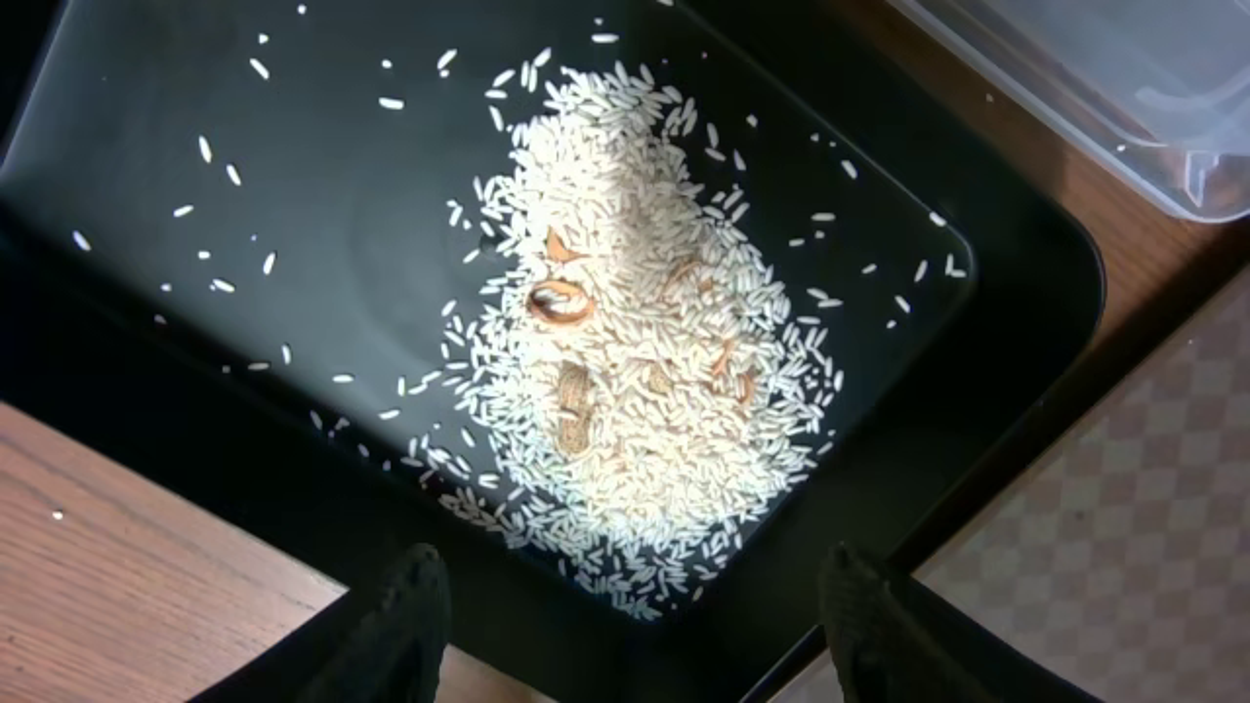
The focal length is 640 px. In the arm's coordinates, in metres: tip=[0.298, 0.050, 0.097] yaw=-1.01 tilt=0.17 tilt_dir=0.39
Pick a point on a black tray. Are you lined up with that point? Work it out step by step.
Black tray: at (102, 163)
Going straight down, the gripper lands at: (618, 368)
Gap right in the image ≈ -0.144 m
Gap up in the image ≈ 0.059 m
Image right, in the arm's axes = (cos(yaw), sin(yaw)) = (cos(-1.01), sin(-1.01)) = (0.532, -0.847)
Image up, in the arm's axes = (-sin(yaw), cos(yaw)) = (0.847, 0.532)
Move = gap right × image right + gap up × image up = -0.144 × (0.532, -0.847) + 0.059 × (0.847, 0.532) = (-0.027, 0.153) m
New position = tip + move = (0.298, 0.050) + (-0.027, 0.153) = (0.271, 0.203) m
Length of the move = √((-0.027)² + 0.153²) = 0.155 m
Lined up (within 0.02 m)? 0.155 ≥ 0.02, so no
